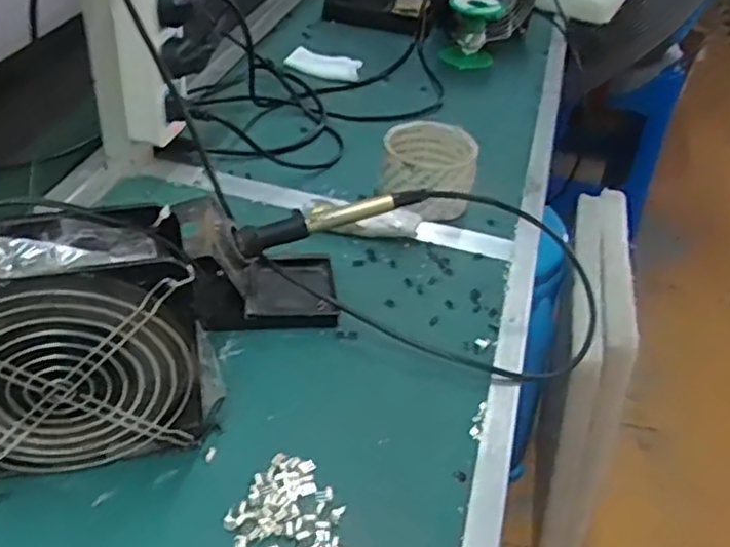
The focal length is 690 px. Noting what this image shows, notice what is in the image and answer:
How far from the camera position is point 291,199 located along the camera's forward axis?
0.632 meters

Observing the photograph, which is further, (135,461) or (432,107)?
(432,107)

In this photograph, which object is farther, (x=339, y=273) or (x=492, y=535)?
(x=339, y=273)

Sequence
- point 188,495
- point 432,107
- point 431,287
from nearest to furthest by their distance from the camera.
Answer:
point 188,495, point 431,287, point 432,107

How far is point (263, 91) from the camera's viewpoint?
760 millimetres

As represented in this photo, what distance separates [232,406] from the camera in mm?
445

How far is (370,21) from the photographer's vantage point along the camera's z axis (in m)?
0.996

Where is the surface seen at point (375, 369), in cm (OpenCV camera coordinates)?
(0.7, 6.9, 48.9)

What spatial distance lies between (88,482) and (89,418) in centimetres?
4.9

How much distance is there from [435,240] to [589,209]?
53.3 cm

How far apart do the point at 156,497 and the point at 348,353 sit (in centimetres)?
17.1

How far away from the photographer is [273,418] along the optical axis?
1.456ft

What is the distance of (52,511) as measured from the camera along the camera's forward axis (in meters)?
0.377

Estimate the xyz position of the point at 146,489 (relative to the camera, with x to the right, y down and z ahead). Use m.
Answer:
(-0.129, 0.128, 0.392)

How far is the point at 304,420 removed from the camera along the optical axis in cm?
44.6

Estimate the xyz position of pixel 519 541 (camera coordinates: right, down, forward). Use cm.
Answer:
(28.0, 49.1, 126.1)

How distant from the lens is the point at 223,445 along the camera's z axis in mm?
420

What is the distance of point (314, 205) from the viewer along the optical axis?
616mm

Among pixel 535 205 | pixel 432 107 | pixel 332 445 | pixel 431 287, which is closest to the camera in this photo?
pixel 332 445

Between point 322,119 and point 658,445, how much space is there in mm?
1139

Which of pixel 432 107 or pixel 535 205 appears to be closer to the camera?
pixel 535 205

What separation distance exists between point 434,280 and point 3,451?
0.343 metres

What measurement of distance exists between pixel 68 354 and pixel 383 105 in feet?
1.799
